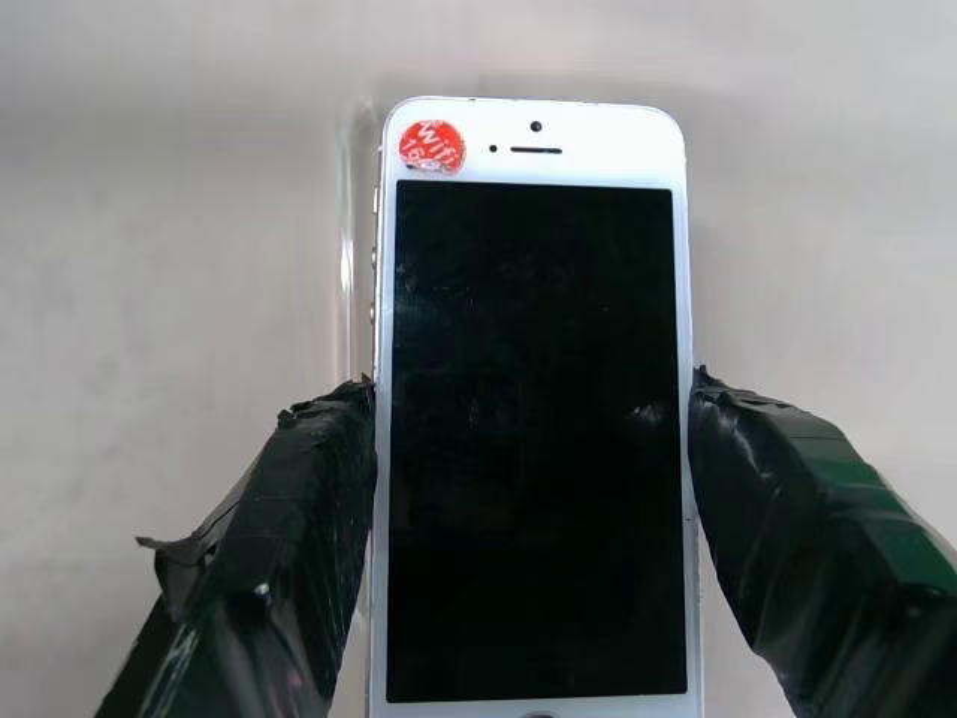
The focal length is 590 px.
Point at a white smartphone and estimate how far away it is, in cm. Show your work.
Position in the image: (531, 421)
Opposite edges: (377, 407), (688, 407)
Span in pixels = 688 - 377 = 311 px
True span ≈ 5.2 cm
Distance = focal length · true span / span in pixels = 590 · 5.2 / 311 = 9.9 cm
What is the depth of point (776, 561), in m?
0.069
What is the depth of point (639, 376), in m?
0.100
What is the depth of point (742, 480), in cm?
7.8
